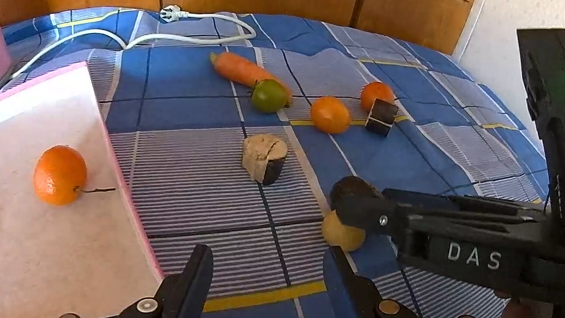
If this image had been mistakenly mirrored left-to-right, on which side of the small orange located at (59,175) would the green fruit located at (268,94) appear, right or left? left
To slide the carrot toward the small orange located at (59,175), which way should I push it, left or right, from the camera's view? left
